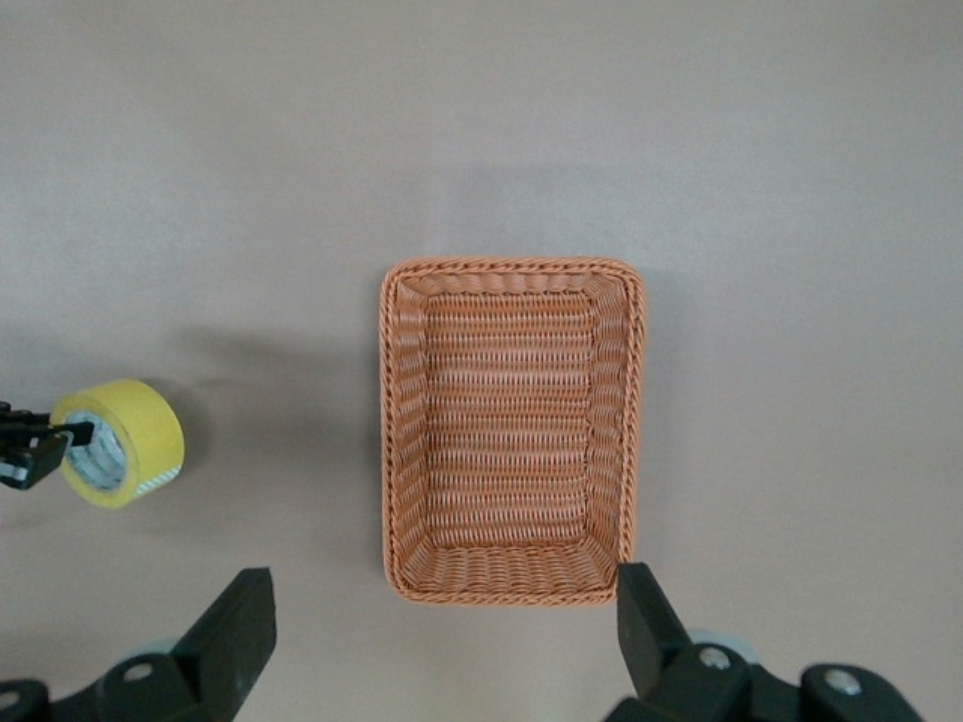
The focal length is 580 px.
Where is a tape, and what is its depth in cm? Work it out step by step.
Location: (131, 458)
Edge pixels: (100, 385), (137, 496)
Size in the image = √((137 - 100)² + (496 - 385)²) = 117 px
Physical size ≈ 11.1 cm
Depth = focal length · physical size / size in the image = 580 · 11.1 / 117 = 55.0 cm
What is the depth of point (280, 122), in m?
0.579
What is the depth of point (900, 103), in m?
0.560
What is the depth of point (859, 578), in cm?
62.7
